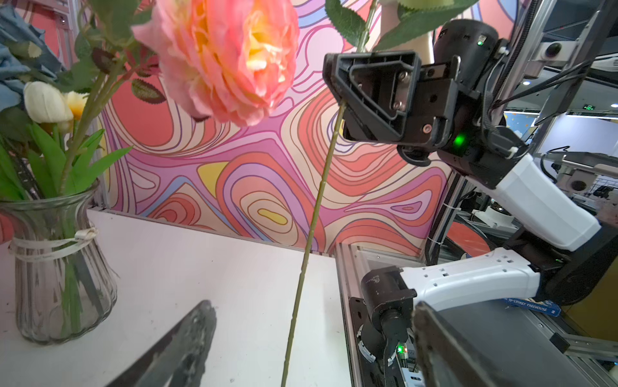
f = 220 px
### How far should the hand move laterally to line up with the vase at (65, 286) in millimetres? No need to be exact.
left: 334

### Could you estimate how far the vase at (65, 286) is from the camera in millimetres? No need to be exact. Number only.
294

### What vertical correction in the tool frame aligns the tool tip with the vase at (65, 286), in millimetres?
down: 154

